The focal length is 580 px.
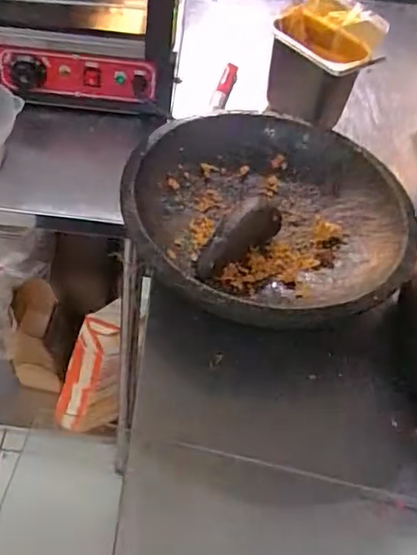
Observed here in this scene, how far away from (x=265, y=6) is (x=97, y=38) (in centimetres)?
60.9

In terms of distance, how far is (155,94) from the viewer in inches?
33.70

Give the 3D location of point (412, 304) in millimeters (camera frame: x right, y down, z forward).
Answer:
(207, 25, 621)

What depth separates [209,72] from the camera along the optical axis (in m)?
1.26

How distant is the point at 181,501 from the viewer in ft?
1.81

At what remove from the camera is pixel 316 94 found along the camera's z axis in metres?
0.86

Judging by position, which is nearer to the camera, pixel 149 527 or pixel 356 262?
pixel 149 527

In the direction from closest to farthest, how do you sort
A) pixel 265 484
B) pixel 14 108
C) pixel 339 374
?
pixel 265 484 < pixel 339 374 < pixel 14 108

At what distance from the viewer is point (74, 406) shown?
4.127ft

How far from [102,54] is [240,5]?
1.925 ft

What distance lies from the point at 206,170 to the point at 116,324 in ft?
1.73

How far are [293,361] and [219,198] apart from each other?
22.6cm

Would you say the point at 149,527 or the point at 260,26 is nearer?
the point at 149,527

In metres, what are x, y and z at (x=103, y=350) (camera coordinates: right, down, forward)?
(-0.211, 0.144, 1.172)

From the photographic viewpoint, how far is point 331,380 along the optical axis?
65.7cm

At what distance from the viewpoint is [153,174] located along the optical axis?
71.4 cm

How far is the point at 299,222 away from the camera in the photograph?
744 mm

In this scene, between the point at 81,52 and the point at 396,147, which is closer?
the point at 81,52

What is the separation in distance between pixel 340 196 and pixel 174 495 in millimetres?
419

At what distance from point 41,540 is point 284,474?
0.90 meters

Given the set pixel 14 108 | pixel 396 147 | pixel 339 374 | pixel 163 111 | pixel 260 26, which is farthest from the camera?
pixel 260 26

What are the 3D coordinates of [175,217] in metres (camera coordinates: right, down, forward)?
(-0.041, -0.074, 0.698)

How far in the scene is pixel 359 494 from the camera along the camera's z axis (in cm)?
58.0
